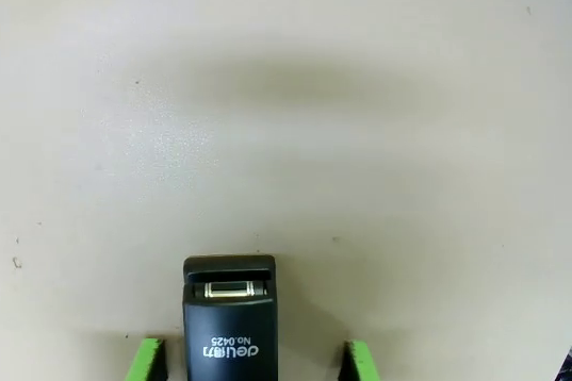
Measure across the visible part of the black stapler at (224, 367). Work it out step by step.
Physical size ≈ 2.8 cm
Edges: (185, 367), (277, 367)
Size in pixels = 277 − 185 = 92 px
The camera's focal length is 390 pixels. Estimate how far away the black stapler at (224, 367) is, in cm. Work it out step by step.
Depth = focal length × physical size ÷ size in pixels = 390 × 2.8 ÷ 92 = 11.9 cm
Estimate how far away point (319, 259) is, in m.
0.14
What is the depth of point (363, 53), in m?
0.12
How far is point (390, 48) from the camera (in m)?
0.12
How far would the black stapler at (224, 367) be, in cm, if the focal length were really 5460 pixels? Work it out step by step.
Depth = focal length × physical size ÷ size in pixels = 5460 × 2.8 ÷ 92 = 166.2 cm
